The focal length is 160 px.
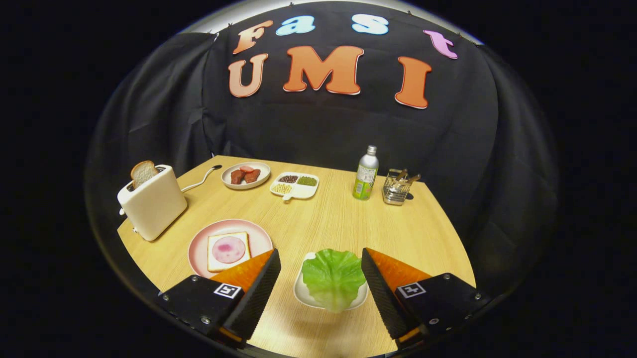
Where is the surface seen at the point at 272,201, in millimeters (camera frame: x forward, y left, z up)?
(503, 162, -59)

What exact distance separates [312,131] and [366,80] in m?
0.380

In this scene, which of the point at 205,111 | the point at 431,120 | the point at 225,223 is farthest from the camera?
the point at 205,111

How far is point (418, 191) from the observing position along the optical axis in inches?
23.04

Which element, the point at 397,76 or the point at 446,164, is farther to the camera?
the point at 446,164

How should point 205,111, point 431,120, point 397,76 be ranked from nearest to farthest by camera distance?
1. point 397,76
2. point 431,120
3. point 205,111

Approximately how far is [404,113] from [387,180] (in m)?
0.373

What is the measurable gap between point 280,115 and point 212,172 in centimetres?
47.3

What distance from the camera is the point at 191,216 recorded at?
38.7 cm

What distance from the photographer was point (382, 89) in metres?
0.550

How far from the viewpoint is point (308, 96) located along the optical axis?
25.74 inches

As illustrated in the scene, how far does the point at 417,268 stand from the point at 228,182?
70.2 cm

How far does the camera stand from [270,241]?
31.6 centimetres

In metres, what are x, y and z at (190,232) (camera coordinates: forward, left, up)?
(0.329, 0.376, -0.152)

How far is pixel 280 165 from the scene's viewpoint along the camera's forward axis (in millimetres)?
756

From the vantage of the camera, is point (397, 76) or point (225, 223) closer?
point (225, 223)

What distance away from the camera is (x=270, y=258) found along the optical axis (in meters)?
0.121

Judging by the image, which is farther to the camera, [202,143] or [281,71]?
[202,143]

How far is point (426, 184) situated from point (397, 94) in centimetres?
52.9

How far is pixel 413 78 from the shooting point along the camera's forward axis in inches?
18.66

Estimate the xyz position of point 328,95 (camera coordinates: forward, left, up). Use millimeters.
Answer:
(627, -23, 465)

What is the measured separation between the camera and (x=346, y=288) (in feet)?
0.532

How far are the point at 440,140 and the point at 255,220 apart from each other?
0.834 m
